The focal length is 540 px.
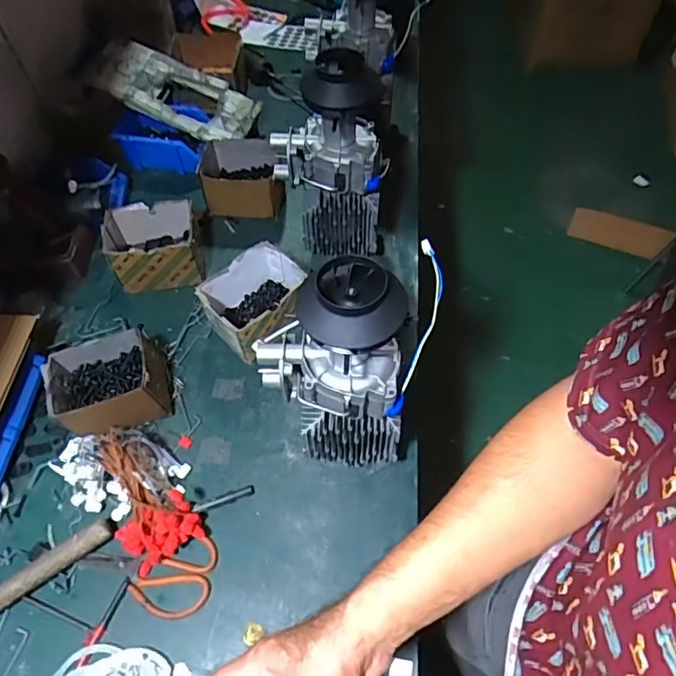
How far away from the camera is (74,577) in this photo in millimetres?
683

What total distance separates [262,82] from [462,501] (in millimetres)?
1067

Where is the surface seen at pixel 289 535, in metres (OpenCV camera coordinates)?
(-0.064, 0.261, 0.715)

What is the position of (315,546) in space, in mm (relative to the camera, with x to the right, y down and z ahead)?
(-30, 271, 703)

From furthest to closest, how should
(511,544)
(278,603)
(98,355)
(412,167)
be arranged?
(412,167) → (98,355) → (278,603) → (511,544)

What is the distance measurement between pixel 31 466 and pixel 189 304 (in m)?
0.329

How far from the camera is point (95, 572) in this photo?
0.684m

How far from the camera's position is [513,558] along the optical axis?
15.77 inches

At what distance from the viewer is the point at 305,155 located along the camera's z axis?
78.3cm

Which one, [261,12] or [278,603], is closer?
[278,603]

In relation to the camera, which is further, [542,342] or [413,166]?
[542,342]

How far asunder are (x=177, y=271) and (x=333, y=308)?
0.476 metres

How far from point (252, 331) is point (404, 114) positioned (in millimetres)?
586

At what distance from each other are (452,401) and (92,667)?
1.245 metres

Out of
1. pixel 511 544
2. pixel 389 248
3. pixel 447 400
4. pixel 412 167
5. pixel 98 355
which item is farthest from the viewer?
pixel 447 400

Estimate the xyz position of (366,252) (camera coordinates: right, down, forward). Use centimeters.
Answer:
(4.9, -14.3, 91.1)

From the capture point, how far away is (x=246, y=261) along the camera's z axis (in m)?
0.844

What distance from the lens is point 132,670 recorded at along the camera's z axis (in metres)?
0.629

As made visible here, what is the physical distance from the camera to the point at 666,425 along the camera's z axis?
0.943ft

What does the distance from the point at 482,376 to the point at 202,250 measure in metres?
1.062

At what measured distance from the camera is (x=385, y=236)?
0.993 m

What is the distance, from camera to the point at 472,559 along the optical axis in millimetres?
396

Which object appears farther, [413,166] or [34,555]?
[413,166]
